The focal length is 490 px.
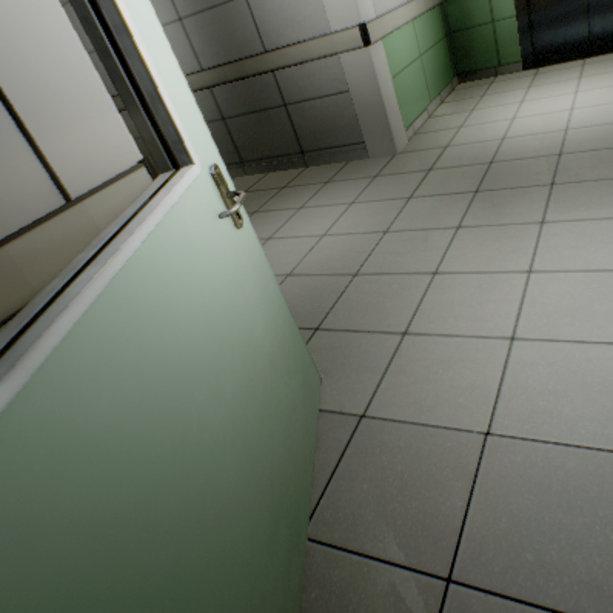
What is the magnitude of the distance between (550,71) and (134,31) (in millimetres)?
5285

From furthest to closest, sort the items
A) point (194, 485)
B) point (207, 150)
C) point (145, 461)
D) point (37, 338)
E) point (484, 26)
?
point (484, 26) → point (207, 150) → point (194, 485) → point (145, 461) → point (37, 338)

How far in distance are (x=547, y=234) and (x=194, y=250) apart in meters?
2.01

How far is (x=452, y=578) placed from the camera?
1386mm

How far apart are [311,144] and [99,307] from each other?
4256mm

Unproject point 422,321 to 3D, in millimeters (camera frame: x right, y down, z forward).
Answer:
(570, 64, 2329)

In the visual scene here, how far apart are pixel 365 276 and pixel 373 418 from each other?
109 cm

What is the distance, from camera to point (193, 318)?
1.26m

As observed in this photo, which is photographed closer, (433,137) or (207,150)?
(207,150)

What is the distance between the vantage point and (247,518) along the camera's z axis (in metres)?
1.29

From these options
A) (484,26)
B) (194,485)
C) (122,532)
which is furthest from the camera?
(484,26)

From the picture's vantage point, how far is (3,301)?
137 centimetres

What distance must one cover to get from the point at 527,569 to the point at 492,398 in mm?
617

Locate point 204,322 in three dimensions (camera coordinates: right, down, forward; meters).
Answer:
(-0.25, 0.03, 1.31)

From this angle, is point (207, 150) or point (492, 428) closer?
point (207, 150)

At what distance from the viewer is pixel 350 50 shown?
401 centimetres

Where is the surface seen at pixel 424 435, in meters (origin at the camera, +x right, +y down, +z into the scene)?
(0.44, 0.46, 1.80)

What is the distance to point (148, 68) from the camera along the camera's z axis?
1310 mm

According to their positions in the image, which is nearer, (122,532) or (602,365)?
(122,532)

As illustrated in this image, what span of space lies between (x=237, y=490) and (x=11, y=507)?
64 cm

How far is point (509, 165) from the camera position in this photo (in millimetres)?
3407

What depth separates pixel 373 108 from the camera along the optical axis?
4.26 metres

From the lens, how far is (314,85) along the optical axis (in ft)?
14.5
